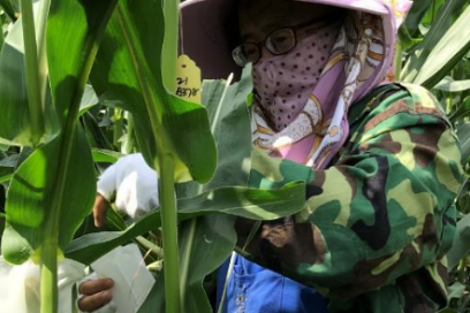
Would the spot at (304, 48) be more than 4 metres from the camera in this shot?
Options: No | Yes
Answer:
No
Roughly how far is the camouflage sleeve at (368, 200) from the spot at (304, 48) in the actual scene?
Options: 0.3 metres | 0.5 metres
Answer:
0.3 metres
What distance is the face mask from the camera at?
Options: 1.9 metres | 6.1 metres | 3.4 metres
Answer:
1.9 metres
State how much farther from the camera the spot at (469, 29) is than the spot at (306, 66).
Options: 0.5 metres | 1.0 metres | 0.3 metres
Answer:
0.5 metres
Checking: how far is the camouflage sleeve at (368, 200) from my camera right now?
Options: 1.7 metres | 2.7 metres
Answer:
1.7 metres
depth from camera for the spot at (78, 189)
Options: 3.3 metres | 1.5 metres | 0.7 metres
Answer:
1.5 metres
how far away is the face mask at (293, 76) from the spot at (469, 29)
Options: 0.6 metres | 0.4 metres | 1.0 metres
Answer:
0.6 metres
